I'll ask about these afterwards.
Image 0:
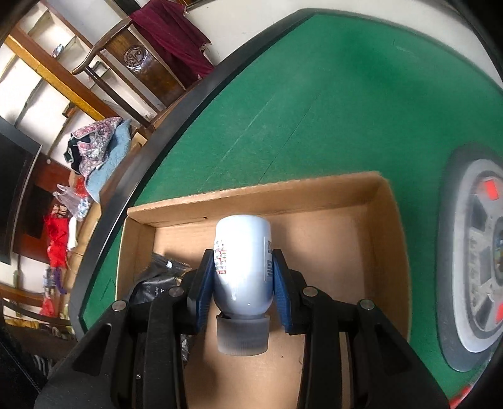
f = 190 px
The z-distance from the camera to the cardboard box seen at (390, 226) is 8 cm.
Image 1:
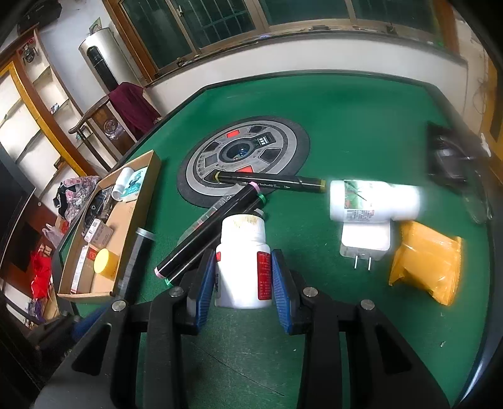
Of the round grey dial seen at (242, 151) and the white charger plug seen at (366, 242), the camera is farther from the round grey dial.
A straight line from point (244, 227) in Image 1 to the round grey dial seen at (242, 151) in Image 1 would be 21 cm long.
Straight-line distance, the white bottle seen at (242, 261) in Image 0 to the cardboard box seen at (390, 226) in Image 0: 8 cm.
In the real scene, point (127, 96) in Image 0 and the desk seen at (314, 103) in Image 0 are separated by 172 cm, point to point.
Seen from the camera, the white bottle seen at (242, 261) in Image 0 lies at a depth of 10 cm.
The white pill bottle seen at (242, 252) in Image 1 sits 11 cm from the camera.
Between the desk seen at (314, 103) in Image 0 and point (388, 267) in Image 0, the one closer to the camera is point (388, 267) in Image 0.
